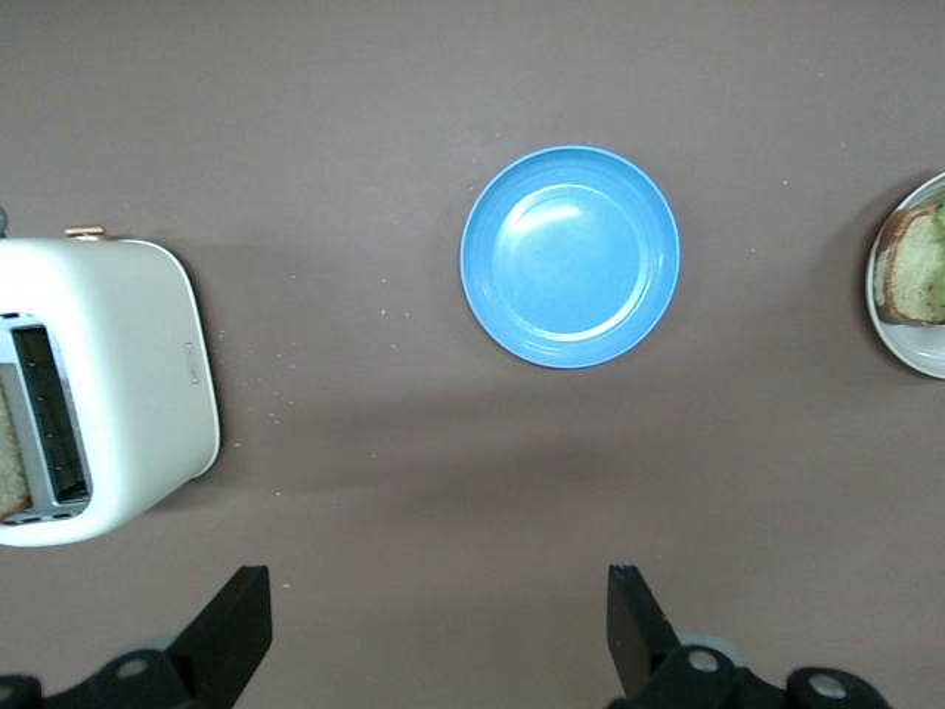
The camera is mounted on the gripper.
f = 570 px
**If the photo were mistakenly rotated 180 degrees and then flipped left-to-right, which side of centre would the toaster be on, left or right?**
left

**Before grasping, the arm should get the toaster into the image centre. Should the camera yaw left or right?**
left

